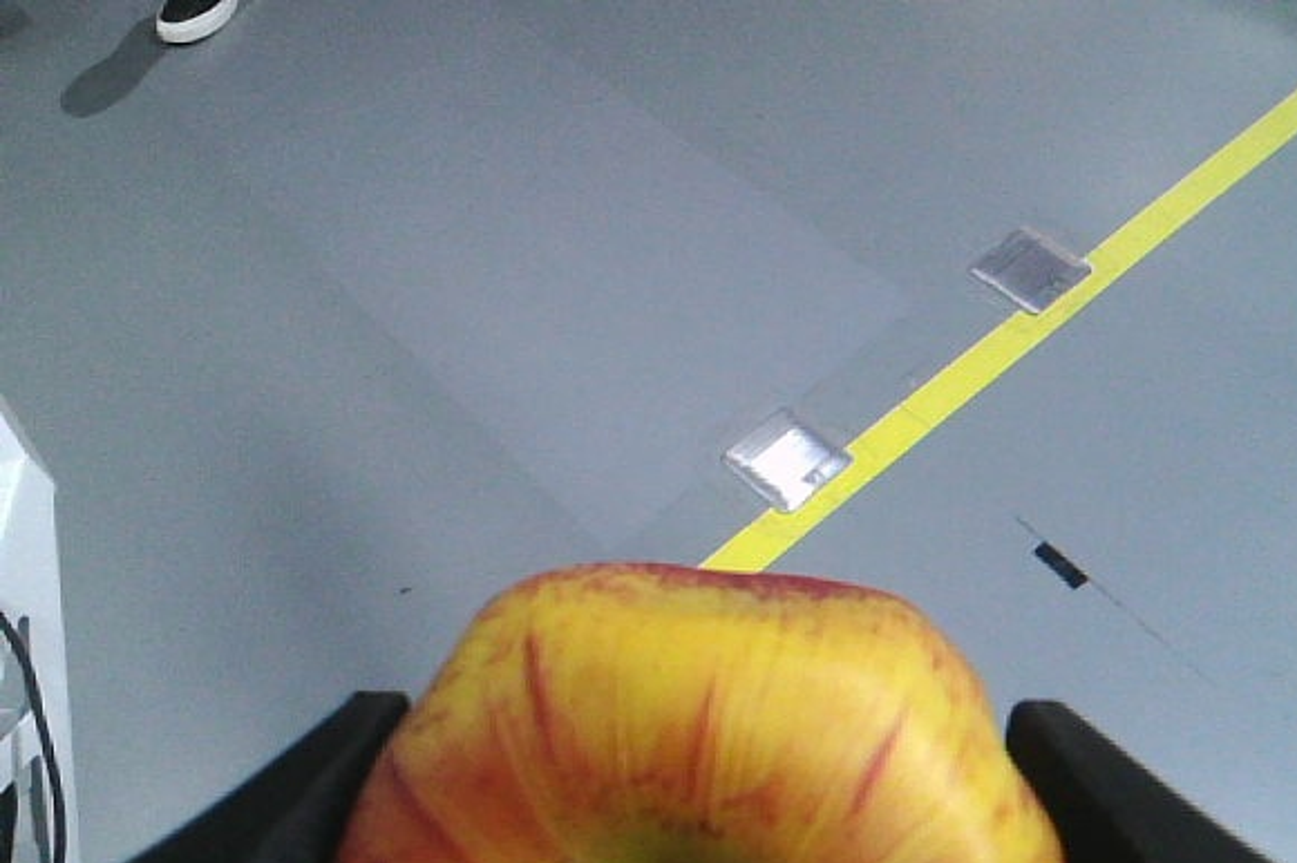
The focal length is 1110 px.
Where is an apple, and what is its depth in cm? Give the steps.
Position in the image: (694, 821)
Edge pixels: (352, 818), (1047, 818)
Apparent size = 1047 - 352 = 695 px
Physical size ≈ 6.2 cm
Depth = focal length * physical size / apparent size = 1110 * 6.2 / 695 = 9.9 cm
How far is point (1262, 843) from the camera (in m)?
1.07
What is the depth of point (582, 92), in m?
1.77
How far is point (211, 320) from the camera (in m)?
1.54
